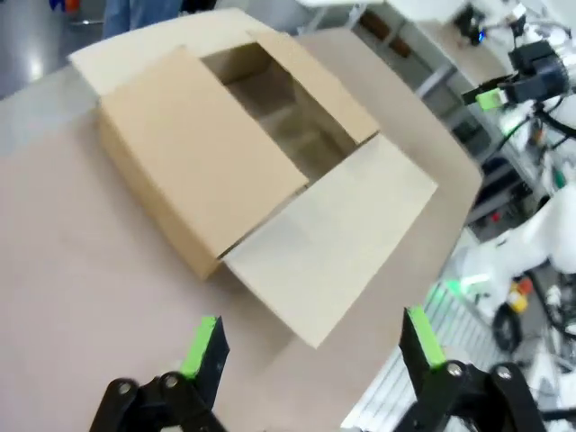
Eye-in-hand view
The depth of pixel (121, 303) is 13.6 inches.
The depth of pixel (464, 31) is 76.6 inches.
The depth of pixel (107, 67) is 13.7 inches.
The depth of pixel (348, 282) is 14.4 inches.
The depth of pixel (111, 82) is 13.3 inches.
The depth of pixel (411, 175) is 19.2 inches.
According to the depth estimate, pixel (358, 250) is 15.3 inches from the camera.
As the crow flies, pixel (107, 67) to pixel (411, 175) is 18.8 inches.
